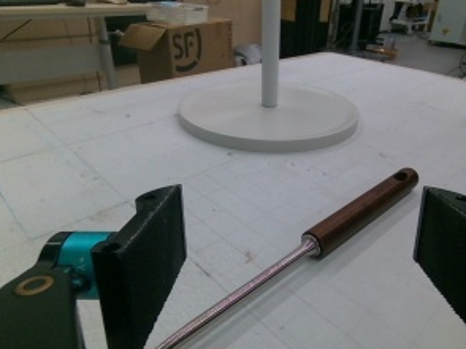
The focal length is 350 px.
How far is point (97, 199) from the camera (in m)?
0.253
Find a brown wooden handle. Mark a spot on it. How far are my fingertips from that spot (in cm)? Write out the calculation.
Where the fingertips would meet: at (297, 213), depth ≈ 11.4 cm
Brown wooden handle: at (333, 230), depth ≈ 21.1 cm
Forward = object depth - fingertip depth = 21.1 - 11.4 = 9.7 cm
Right of the fingertips ≈ 3.0 cm
Down from the fingertips ≈ 1.7 cm
Distance = √(forward² + right² + down²) = √(9.7² + 3.0² + 1.7²) = 10.3 cm
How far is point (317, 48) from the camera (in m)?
3.257
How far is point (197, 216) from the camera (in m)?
0.242
